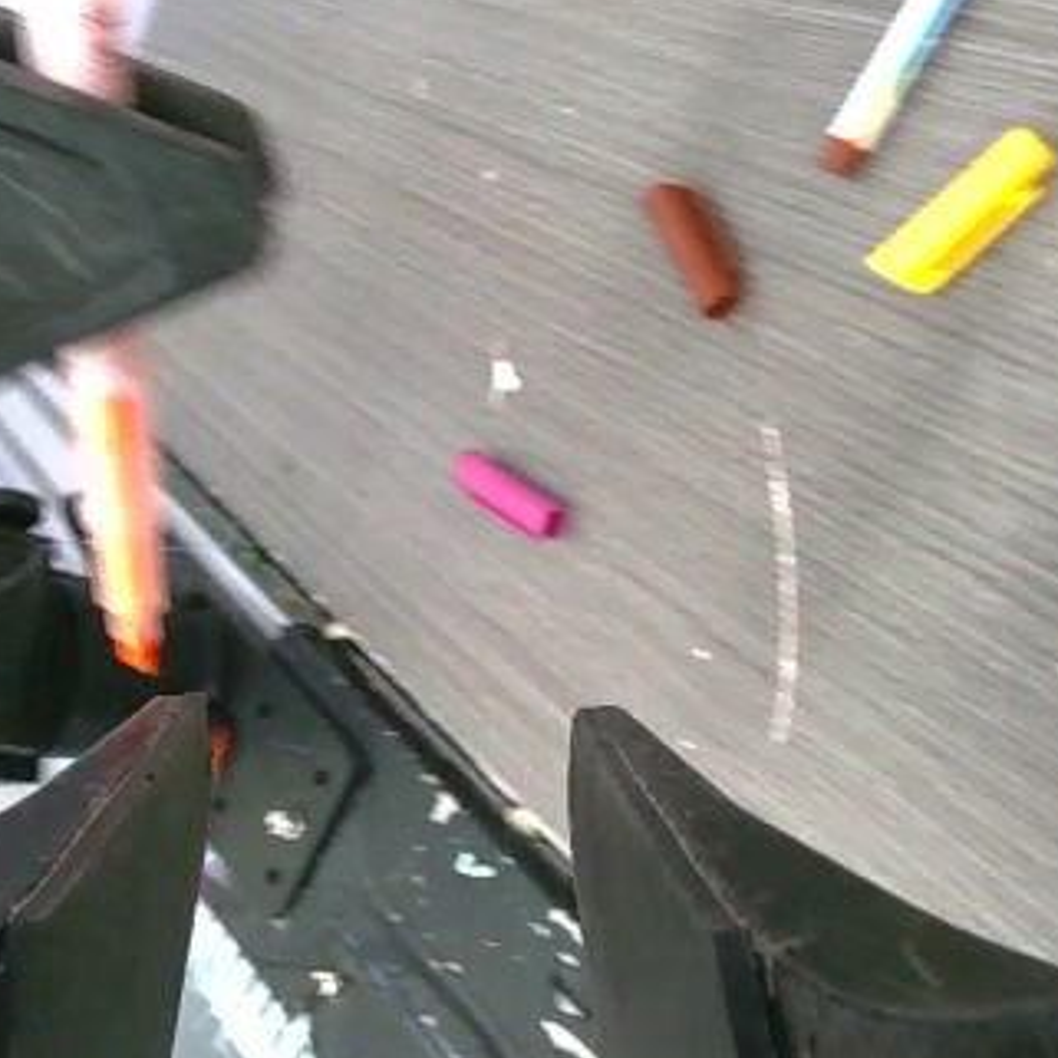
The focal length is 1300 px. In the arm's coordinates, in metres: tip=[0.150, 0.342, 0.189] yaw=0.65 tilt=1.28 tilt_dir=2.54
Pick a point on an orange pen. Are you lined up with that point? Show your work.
Orange pen: pixel (67, 31)
Going straight down, the gripper lands at: (1017, 812)
Offset right in the picture ≈ -0.001 m
Offset up in the picture ≈ 0.071 m
Picture right, in the arm's axes = (cos(yaw), sin(yaw)) = (cos(0.65), sin(0.65)) = (0.796, 0.605)
Picture up, in the arm's axes = (-sin(yaw), cos(yaw)) = (-0.605, 0.796)
Move = offset right × picture right + offset up × picture up = -0.001 × (0.796, 0.605) + 0.071 × (-0.605, 0.796) = (-0.044, 0.056) m
Goal = tip + move = (0.150, 0.342) + (-0.044, 0.056) = (0.106, 0.398) m
Distance to move = √((-0.044)² + 0.056²) = 0.071 m
Lined up (within 0.02 m)? 0.071 ≥ 0.02, so no
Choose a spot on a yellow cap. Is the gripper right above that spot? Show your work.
Yellow cap: pixel (924, 255)
Going straight down, the gripper lands at: (1017, 812)
Offset right in the picture ≈ 0.000 m
Offset up in the picture ≈ 0.123 m
Picture right, in the arm's axes = (cos(yaw), sin(yaw)) = (cos(0.65), sin(0.65)) = (0.796, 0.605)
Picture up, in the arm's axes = (-sin(yaw), cos(yaw)) = (-0.605, 0.796)
Move = offset right × picture right + offset up × picture up = 0.000 × (0.796, 0.605) + 0.123 × (-0.605, 0.796) = (-0.074, 0.098) m
Goal = tip + move = (0.150, 0.342) + (-0.074, 0.098) = (0.076, 0.440) m
Distance to move = √((-0.074)² + 0.098²) = 0.123 m
Lined up (within 0.02 m)? 0.123 ≥ 0.02, so no
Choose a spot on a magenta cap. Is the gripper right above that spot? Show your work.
Magenta cap: pixel (499, 492)
Going straight down, the gripper lands at: (1017, 812)
Offset right in the picture ≈ -0.131 m
Offset up in the picture ≈ 0.100 m
Picture right, in the arm's axes = (cos(yaw), sin(yaw)) = (cos(0.65), sin(0.65)) = (0.796, 0.605)
Picture up, in the arm's axes = (-sin(yaw), cos(yaw)) = (-0.605, 0.796)
Move = offset right × picture right + offset up × picture up = -0.131 × (0.796, 0.605) + 0.100 × (-0.605, 0.796) = (-0.165, 0.000) m
Goal = tip + move = (0.150, 0.342) + (-0.165, 0.000) = (-0.015, 0.342) m
Distance to move = √((-0.165)² + 0.000²) = 0.165 m
Lined up (within 0.02 m)? 0.165 ≥ 0.02, so no
